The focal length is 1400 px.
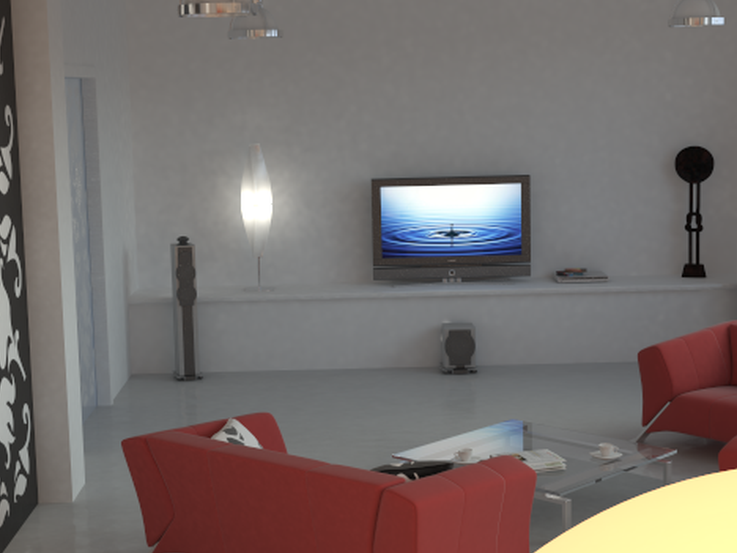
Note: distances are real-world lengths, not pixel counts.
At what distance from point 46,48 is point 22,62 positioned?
16cm

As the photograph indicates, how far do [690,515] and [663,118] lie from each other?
10416 mm

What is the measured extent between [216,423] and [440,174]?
5.61 m

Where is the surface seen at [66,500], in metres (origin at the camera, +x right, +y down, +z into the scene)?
(-1.76, 1.30, 8.09)

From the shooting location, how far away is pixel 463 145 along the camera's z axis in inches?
478

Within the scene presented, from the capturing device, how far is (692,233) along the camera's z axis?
39.7 ft

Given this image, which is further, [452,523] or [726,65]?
[726,65]

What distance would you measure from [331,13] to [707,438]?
4998mm

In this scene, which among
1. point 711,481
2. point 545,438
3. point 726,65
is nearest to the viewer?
point 711,481

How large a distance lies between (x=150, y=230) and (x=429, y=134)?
8.45ft

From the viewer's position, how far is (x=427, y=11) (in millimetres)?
11996

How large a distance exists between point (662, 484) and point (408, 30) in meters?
5.24

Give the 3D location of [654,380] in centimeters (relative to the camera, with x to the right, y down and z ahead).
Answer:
(181, 66, 890)

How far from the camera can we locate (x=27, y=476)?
783 centimetres

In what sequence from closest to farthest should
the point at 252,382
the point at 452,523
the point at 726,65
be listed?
1. the point at 452,523
2. the point at 252,382
3. the point at 726,65

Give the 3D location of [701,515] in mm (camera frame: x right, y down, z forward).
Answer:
(493, 355, 2085)

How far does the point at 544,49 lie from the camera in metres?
12.1

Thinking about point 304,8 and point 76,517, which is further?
point 304,8

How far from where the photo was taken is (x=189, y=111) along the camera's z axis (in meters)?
12.1

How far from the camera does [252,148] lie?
38.6ft

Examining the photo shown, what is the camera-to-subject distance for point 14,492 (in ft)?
24.7

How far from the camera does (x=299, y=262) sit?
12266 mm

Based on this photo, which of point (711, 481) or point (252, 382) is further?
point (252, 382)
